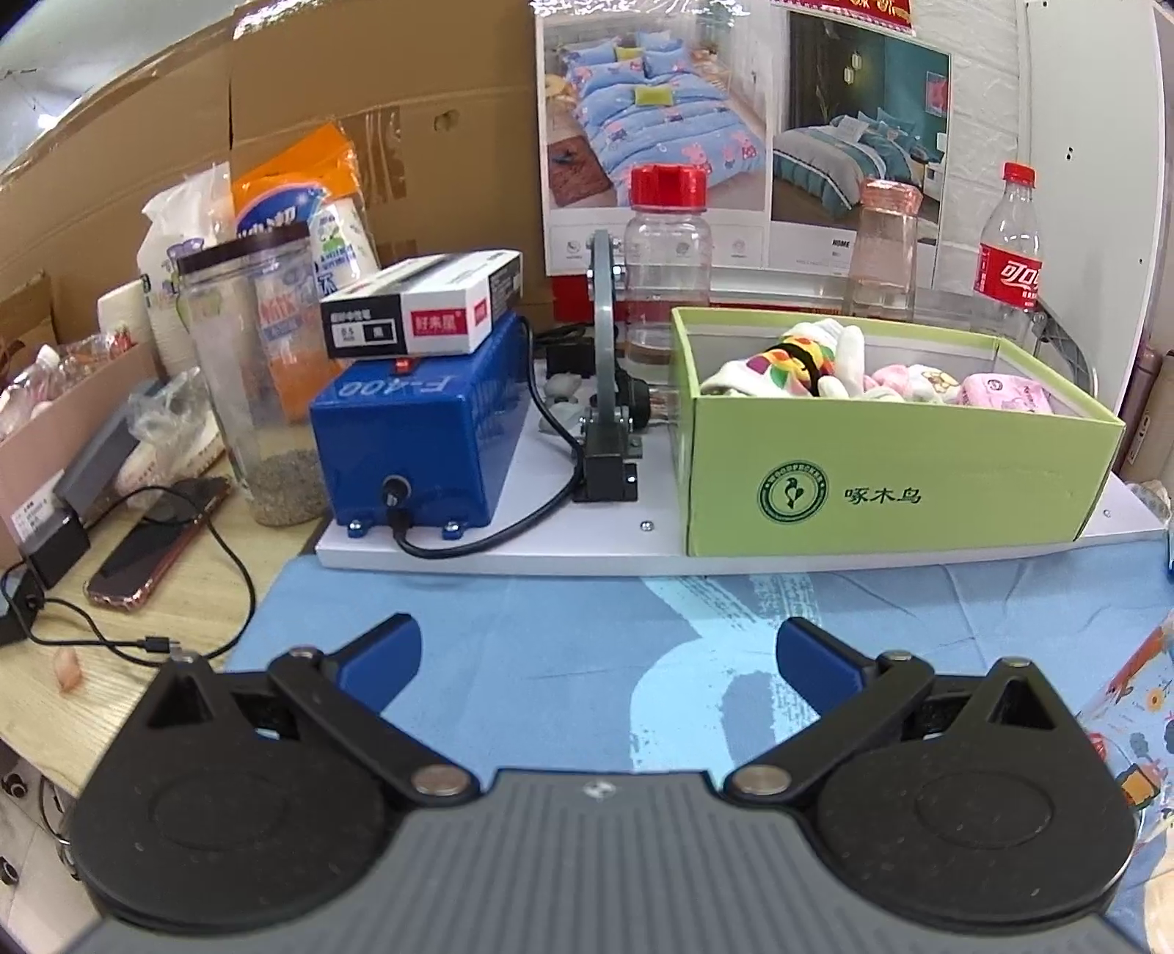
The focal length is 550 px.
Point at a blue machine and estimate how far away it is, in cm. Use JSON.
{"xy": [442, 425], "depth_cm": 27.3}
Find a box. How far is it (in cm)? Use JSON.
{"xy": [772, 475], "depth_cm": 24.9}
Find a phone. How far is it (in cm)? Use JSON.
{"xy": [152, 555], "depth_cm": 29.8}
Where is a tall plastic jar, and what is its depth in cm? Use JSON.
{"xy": [666, 236], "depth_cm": 35.9}
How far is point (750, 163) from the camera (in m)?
0.42
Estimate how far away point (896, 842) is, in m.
0.04
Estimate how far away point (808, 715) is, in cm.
21.2
